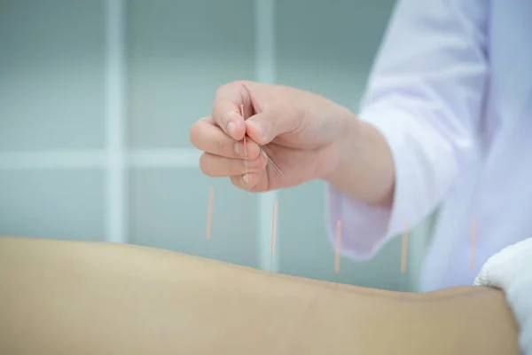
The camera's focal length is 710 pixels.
depth reading for the needle inserted in skin @ <273, 234> ... 45.9 cm.
depth reading for the point at <48, 111> ... 46.6 cm.
camera depth of the point at <369, 228> ... 41.6 cm.
sensor-to-point at <43, 112> distance ... 46.5 cm.
estimated depth of the point at <11, 198> ... 45.2 cm.
the point at <48, 111> to the needle inserted in skin @ <273, 234> dist ... 16.8 cm.
